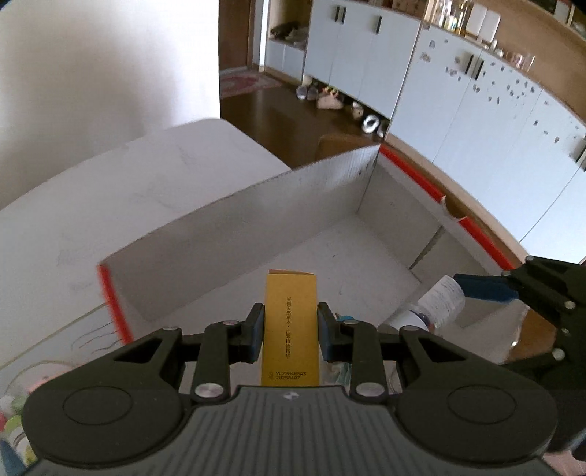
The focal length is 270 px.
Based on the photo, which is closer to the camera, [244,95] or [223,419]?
[223,419]

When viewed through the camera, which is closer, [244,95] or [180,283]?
[180,283]

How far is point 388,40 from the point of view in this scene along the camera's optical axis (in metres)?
1.35

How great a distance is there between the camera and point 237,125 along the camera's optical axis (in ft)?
5.93

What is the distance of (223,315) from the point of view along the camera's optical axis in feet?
0.82

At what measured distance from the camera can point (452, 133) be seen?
1.38 m

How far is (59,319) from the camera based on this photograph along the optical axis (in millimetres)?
219

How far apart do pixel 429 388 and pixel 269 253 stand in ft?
0.78

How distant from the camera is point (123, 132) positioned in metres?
0.91

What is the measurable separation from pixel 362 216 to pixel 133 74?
1.00 metres

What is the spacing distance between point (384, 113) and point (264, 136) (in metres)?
0.87

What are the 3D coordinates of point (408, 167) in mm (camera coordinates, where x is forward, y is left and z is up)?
(241, -114, 75)

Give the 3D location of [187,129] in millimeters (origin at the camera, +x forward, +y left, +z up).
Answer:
(431, 181, 204)

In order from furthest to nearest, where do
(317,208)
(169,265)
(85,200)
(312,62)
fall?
(312,62) → (85,200) → (317,208) → (169,265)

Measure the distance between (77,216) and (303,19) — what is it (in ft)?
9.19

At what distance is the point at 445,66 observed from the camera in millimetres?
1162

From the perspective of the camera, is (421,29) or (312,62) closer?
(421,29)

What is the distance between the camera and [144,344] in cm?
8.4

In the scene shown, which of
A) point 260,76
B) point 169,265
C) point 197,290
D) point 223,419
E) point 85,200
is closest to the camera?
point 223,419

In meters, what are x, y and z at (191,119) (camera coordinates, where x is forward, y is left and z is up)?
(1.093, 0.445, 0.567)

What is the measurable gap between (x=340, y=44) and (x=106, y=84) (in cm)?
169.0

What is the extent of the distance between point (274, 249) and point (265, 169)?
0.15m

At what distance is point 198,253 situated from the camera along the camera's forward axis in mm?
214
